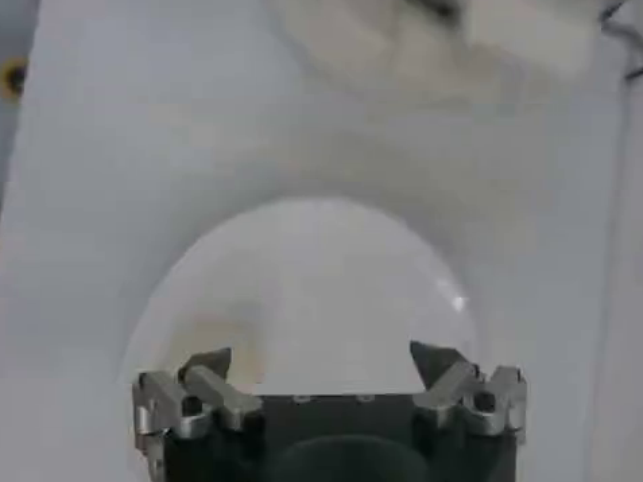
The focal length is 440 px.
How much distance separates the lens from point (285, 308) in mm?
374

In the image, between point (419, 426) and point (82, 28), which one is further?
point (82, 28)

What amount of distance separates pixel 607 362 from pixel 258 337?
0.38 metres

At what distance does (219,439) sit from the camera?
0.12 metres

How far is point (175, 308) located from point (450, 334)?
0.819 feet

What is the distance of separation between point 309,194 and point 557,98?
0.992ft

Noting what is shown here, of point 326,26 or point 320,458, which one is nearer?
point 320,458

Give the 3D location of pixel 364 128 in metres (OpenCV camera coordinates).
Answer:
(0.039, -0.104, 0.411)

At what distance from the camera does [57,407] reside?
317mm

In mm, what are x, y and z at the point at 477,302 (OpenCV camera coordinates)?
(154, 61, 439)

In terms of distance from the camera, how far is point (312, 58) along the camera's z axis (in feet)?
1.28

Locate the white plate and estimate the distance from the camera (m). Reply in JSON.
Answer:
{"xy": [299, 287], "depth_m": 0.378}

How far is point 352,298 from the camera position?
39.3cm

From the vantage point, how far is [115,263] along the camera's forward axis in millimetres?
336

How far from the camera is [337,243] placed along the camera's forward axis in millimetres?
383

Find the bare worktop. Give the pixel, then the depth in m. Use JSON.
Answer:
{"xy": [72, 198], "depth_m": 0.329}

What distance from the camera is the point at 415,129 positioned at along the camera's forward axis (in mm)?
428

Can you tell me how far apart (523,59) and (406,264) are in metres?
0.20

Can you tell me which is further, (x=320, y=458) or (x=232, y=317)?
(x=232, y=317)
